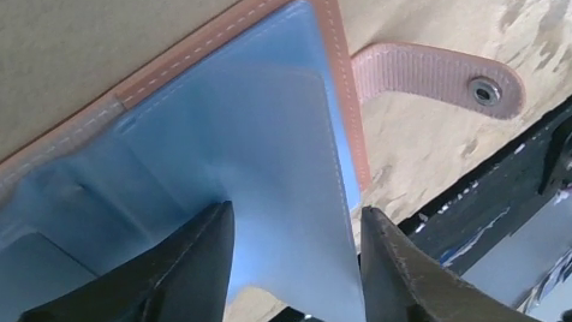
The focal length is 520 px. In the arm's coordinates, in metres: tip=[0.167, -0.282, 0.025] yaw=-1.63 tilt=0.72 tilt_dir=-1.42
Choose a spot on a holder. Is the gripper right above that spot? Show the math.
Holder: at (166, 126)
Where the gripper would land: (295, 215)
Gap right in the picture ≈ -0.025 m
Gap up in the picture ≈ 0.039 m
Picture right, in the arm's axes = (cos(yaw), sin(yaw)) = (cos(-1.63), sin(-1.63)) = (-0.059, -0.998)
Picture up, in the arm's axes = (-sin(yaw), cos(yaw)) = (0.998, -0.059)
Move = gap right × picture right + gap up × picture up = -0.025 × (-0.059, -0.998) + 0.039 × (0.998, -0.059) = (0.040, 0.023) m
New position = tip + move = (0.167, -0.282) + (0.040, 0.023) = (0.207, -0.259) m
Length of the move = √(0.040² + 0.023²) = 0.046 m
Lined up (within 0.02 m)? 0.046 ≥ 0.02, so no
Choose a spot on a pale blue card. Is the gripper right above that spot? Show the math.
Pale blue card: at (293, 156)
Where the gripper would land: (295, 215)
Gap right in the picture ≈ -0.002 m
Gap up in the picture ≈ 0.026 m
Picture right, in the arm's axes = (cos(yaw), sin(yaw)) = (cos(-1.63), sin(-1.63)) = (-0.059, -0.998)
Picture up, in the arm's axes = (-sin(yaw), cos(yaw)) = (0.998, -0.059)
Move = gap right × picture right + gap up × picture up = -0.002 × (-0.059, -0.998) + 0.026 × (0.998, -0.059) = (0.026, 0.000) m
New position = tip + move = (0.167, -0.282) + (0.026, 0.000) = (0.193, -0.282) m
Length of the move = √(0.026² + 0.000²) = 0.026 m
Lined up (within 0.02 m)? 0.026 ≥ 0.02, so no
